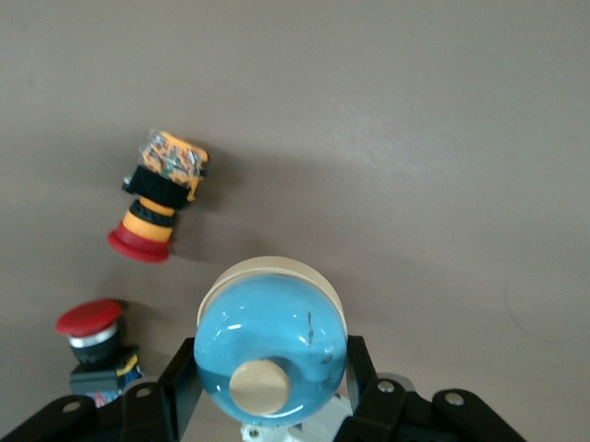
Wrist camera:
Determine whether the spot at pixel (x=475, y=49) is positioned farther from the camera than the spot at pixel (x=489, y=359).
A. Yes B. No
=> B.
Determine whether the spot at pixel (x=185, y=321) is positioned farther from the camera than the spot at pixel (x=485, y=42).
A. No B. Yes
=> B.
At what distance from the camera does the spot at pixel (x=55, y=183) appear?
A. 368 mm B. 153 mm C. 572 mm D. 237 mm
=> D.
Depth to the spot at pixel (x=190, y=201), please.
A. 238 mm B. 550 mm C. 362 mm
=> A.
From this vantage point, how far off is the spot at pixel (x=382, y=298)?
A. 158 mm B. 246 mm C. 383 mm
=> B.
Distance, the spot at pixel (x=382, y=298) to the spot at pixel (x=55, y=183)?
A. 234 mm B. 119 mm
=> A.
